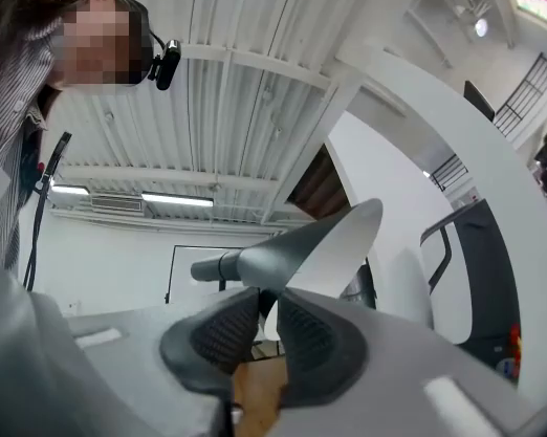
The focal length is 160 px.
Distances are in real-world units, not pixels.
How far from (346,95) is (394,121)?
481.7 cm

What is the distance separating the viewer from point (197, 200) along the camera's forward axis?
2.37m

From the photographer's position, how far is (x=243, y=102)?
57.68 inches

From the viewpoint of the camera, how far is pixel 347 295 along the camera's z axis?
2265 mm

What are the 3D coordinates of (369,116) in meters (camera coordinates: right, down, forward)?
(3.100, -3.213, 4.055)

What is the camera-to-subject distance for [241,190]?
2.84 m

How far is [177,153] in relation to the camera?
1.93 meters

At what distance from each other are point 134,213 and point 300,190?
3.43 m

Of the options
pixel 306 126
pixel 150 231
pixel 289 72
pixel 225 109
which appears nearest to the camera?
pixel 289 72

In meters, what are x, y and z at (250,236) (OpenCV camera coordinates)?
(-0.560, 0.447, 3.901)

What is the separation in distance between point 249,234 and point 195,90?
3083mm

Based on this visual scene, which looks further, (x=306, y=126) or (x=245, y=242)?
(x=245, y=242)

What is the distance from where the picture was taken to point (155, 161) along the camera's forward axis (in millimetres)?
2002

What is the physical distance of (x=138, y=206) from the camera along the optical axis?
8.444ft

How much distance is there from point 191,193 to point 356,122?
134.52 inches

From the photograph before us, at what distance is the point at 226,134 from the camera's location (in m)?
1.81

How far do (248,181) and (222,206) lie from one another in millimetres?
1066

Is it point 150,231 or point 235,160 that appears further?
point 150,231

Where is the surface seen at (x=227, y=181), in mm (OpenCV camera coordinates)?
(-720, -577, 2390)

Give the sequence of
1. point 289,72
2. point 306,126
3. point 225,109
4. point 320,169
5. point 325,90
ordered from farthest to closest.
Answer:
1. point 320,169
2. point 306,126
3. point 225,109
4. point 325,90
5. point 289,72

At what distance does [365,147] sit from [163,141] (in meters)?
2.78

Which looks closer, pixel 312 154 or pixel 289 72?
pixel 289 72

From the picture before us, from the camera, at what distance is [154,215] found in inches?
130.19
